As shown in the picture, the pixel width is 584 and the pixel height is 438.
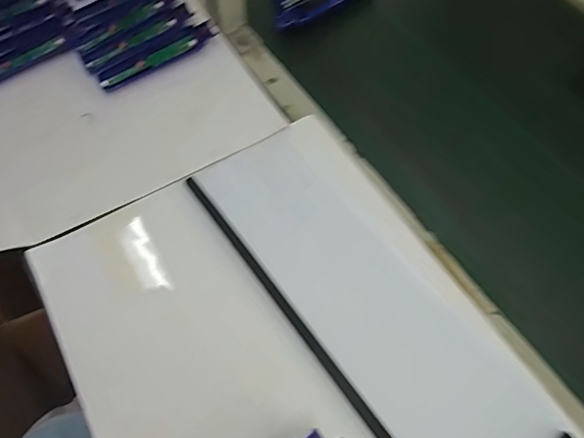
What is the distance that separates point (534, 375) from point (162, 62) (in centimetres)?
55.2

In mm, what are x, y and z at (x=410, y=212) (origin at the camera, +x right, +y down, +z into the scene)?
(127, -9, 522)

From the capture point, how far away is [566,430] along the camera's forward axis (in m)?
0.434

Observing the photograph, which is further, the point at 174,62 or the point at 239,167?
the point at 174,62

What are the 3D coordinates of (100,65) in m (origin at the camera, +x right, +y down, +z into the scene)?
(-0.262, -0.209, 0.583)

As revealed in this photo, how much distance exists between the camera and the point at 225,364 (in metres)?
0.509

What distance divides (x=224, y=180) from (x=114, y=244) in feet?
0.470

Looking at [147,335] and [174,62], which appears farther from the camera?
[174,62]

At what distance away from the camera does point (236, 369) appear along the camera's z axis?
1.675 feet

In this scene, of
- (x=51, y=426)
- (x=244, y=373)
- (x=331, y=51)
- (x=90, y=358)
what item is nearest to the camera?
(x=90, y=358)

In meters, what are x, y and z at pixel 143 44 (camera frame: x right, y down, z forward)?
(-0.207, -0.242, 0.600)

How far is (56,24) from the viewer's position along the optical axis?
0.603 metres

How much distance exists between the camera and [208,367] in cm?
50.3

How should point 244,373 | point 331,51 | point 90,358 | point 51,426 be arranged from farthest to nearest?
point 331,51 > point 51,426 > point 244,373 > point 90,358

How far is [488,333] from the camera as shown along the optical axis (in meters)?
0.480

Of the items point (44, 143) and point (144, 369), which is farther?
point (44, 143)

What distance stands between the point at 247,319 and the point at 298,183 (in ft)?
0.547

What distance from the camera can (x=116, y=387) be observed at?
1.533ft

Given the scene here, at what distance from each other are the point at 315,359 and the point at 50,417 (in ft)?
1.228

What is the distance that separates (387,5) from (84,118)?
0.492 metres

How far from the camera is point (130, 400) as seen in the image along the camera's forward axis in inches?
18.56

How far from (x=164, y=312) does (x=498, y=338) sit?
0.337m

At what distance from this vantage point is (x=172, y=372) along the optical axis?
19.38 inches
